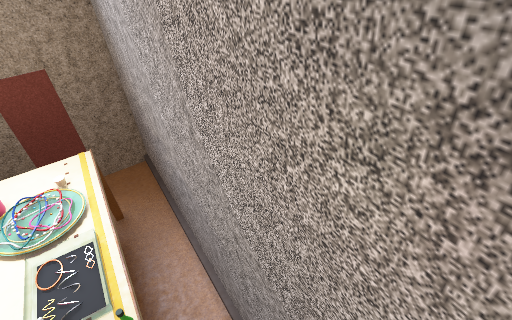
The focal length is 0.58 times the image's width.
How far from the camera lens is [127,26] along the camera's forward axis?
153.9 cm

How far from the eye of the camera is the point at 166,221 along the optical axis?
2.786 m

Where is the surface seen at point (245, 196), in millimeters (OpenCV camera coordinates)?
(-31, 109, 905)

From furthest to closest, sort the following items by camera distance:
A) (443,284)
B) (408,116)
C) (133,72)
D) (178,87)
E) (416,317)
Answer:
1. (133,72)
2. (178,87)
3. (416,317)
4. (443,284)
5. (408,116)

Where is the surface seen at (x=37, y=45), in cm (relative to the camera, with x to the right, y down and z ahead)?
(-184.2, -96.5, 256.6)

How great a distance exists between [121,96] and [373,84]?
10.525ft

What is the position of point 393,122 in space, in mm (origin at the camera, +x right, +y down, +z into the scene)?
(151, -41, 335)

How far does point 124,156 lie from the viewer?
3.440 metres

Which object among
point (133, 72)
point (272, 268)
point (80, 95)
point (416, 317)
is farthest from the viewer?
point (80, 95)

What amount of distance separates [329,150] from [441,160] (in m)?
0.172

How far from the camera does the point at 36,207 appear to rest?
6.449 feet

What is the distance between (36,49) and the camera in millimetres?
2575

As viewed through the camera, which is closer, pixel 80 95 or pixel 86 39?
pixel 86 39

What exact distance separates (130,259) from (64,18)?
2097 mm

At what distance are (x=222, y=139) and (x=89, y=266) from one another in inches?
46.28

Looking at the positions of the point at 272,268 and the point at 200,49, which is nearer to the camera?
the point at 200,49

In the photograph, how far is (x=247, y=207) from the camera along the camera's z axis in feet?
3.050

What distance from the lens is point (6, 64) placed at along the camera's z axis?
8.268ft

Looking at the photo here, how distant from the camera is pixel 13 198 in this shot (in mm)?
2072

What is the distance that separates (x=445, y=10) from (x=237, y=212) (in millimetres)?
889

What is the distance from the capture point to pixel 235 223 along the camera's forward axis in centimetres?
113.9

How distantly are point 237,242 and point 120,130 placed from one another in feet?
8.374

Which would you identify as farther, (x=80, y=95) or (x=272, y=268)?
(x=80, y=95)
